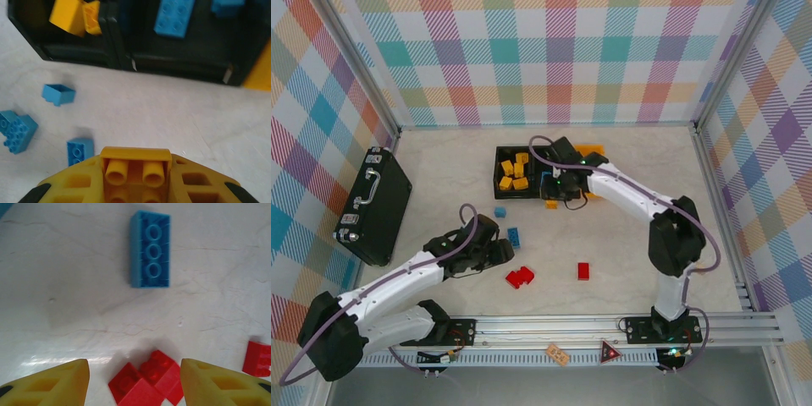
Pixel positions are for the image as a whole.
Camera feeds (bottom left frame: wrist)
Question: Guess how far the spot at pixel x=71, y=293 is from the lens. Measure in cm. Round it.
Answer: Close to 14cm.

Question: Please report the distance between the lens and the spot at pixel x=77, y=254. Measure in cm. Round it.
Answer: Around 14cm.

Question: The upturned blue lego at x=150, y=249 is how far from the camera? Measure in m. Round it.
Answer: 0.15m from the camera.

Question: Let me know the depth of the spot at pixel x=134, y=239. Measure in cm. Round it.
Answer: That's 14cm.

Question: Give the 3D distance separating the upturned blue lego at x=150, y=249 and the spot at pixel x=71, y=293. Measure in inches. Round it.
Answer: About 3in, straight-line.

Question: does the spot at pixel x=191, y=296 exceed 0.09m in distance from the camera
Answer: Yes.

